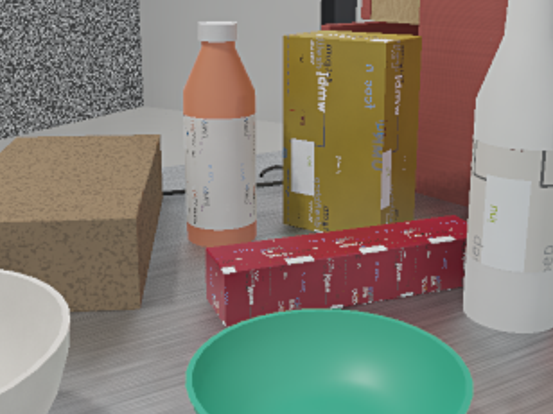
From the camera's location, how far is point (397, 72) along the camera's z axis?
0.580 metres

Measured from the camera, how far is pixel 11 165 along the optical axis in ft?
1.976

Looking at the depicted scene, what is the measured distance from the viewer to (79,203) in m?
0.509

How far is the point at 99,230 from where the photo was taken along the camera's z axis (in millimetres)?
482

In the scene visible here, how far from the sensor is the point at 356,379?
1.320 feet
